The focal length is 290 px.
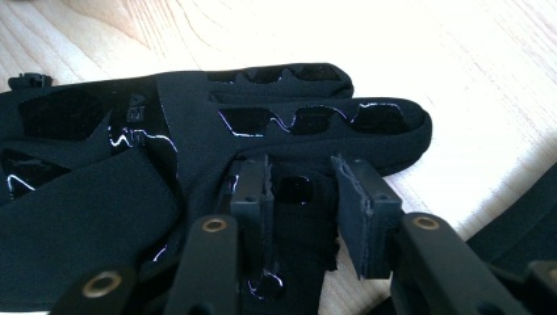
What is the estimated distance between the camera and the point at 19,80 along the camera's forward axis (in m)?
0.117

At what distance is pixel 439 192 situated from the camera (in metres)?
0.106

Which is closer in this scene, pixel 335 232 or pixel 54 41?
pixel 335 232

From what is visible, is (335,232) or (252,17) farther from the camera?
(252,17)

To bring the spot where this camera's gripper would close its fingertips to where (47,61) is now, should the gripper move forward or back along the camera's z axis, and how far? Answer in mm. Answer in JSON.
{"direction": "forward", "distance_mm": 27}

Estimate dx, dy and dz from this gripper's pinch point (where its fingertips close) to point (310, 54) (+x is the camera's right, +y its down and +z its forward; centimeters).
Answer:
(0.5, -5.0, 0.8)

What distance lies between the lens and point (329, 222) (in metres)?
0.090

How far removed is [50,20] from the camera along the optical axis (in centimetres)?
14.2

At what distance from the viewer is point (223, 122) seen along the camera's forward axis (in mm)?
95

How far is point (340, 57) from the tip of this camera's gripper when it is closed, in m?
0.052

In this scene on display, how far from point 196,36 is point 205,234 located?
0.099 metres

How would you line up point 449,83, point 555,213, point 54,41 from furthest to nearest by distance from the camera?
point 54,41 → point 449,83 → point 555,213

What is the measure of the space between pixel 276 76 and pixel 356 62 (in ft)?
0.133

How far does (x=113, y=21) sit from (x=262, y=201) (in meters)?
0.125

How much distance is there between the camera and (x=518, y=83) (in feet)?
0.352

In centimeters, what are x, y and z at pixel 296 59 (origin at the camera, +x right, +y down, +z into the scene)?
(0.8, -4.1, 12.0)

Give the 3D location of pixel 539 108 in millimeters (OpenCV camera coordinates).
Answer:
(97, -18, 105)

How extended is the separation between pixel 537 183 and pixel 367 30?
8.2 centimetres

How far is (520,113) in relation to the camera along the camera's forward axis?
4.17 inches

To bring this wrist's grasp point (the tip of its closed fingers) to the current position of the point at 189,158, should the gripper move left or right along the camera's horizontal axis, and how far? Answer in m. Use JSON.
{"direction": "left", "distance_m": 0.038}

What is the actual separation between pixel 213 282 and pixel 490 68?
12.4 cm

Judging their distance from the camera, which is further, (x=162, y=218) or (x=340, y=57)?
(x=340, y=57)

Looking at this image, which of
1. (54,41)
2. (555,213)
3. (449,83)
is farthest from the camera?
(54,41)

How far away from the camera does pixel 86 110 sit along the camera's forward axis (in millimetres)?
106

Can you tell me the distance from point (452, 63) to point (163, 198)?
0.392ft

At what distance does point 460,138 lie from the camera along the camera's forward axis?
10.8cm

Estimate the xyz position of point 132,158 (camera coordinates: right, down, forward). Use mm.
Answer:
(-50, 0, 97)
